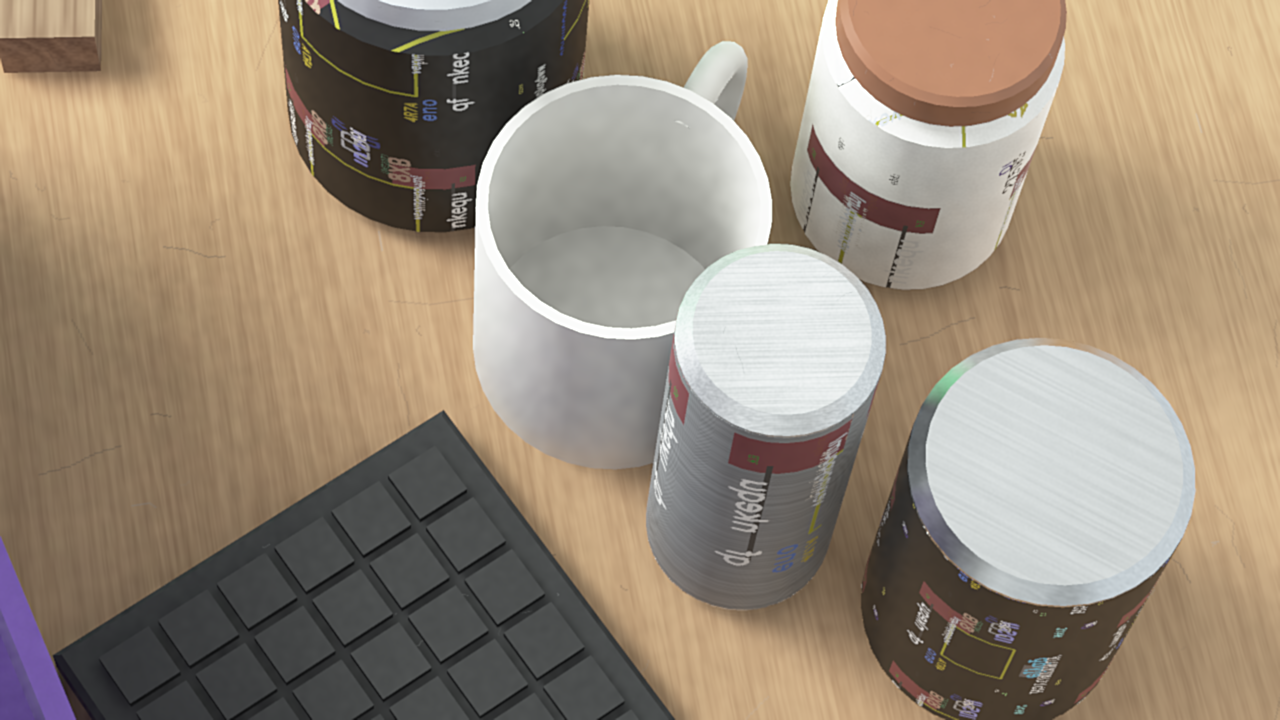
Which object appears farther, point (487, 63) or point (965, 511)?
point (487, 63)

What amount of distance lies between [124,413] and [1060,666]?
0.914 ft

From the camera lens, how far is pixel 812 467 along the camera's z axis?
2.719 feet

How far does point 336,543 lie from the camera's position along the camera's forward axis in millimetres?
908

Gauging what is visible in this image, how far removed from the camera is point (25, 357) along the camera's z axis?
3.097ft

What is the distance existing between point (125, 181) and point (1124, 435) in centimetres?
31.7

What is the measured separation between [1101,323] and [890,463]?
80 mm

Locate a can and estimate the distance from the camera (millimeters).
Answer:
[761, 423], 804 millimeters

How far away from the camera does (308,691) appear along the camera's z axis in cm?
88.9

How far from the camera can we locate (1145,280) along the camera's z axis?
0.975 m

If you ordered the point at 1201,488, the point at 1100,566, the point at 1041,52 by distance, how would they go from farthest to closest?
the point at 1201,488 → the point at 1041,52 → the point at 1100,566

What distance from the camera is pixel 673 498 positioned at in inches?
34.43

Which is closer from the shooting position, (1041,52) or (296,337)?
(1041,52)

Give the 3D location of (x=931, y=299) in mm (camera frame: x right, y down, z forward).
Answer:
(87, -18, 968)

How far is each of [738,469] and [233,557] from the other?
16.1 centimetres

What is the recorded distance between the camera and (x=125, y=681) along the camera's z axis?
2.912 ft

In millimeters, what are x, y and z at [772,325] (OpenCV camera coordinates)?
(33, -9, 813)

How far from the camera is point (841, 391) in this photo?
80.7cm
